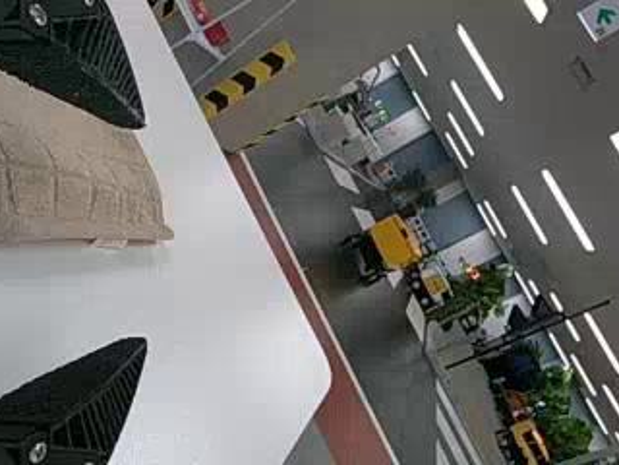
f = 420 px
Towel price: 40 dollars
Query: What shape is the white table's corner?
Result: Rounded
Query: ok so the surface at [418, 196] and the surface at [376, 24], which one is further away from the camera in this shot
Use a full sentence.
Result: Of the surface at [418, 196] and the surface at [376, 24], the one with the larger depth is the surface at [418, 196].
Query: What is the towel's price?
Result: 40 dollars
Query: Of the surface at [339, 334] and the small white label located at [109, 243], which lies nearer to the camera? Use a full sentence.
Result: Of the surface at [339, 334] and the small white label located at [109, 243], nearest the camera position is the small white label located at [109, 243].
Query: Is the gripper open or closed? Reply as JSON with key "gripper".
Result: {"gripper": "open"}
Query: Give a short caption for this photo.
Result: Gripper over a folded beige towel
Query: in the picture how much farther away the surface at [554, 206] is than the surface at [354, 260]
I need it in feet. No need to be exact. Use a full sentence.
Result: Relative to the surface at [354, 260], the surface at [554, 206] is further back by 4 feet.
